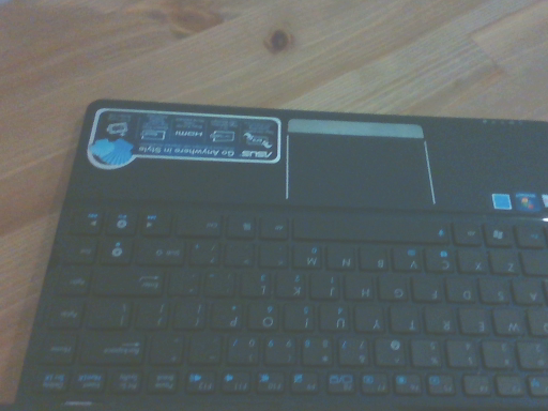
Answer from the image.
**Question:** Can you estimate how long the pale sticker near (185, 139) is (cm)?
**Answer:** 10.7 centimetres

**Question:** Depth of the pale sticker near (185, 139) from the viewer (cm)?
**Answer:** 36.9 centimetres

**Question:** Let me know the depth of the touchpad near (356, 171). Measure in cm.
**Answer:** 36.9 centimetres

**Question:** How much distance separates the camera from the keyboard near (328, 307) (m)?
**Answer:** 0.323 metres

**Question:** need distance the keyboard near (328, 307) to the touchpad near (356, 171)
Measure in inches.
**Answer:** 3.4 inches

